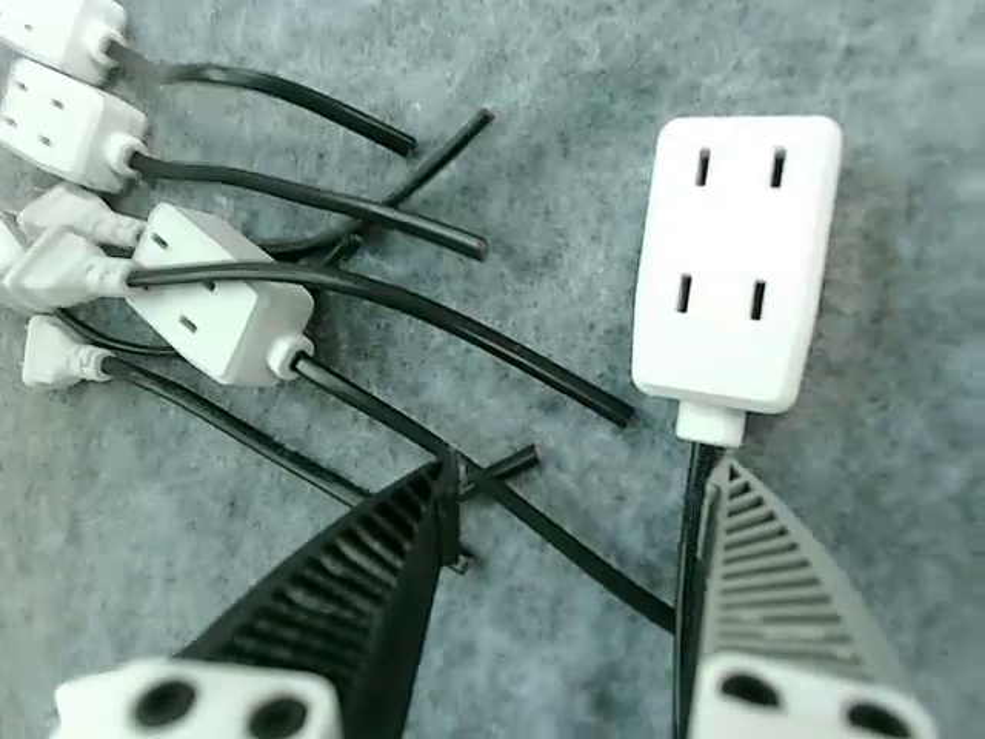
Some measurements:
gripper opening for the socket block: 0.030 meters
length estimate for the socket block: 0.057 meters
